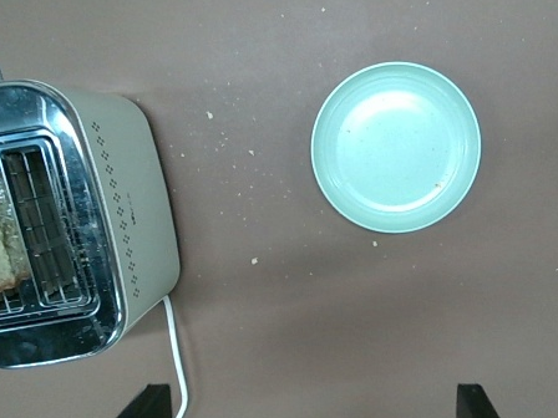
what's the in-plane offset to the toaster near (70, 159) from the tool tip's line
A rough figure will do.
222 millimetres to the left; 85 millimetres up
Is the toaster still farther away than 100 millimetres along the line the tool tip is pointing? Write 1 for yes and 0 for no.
1
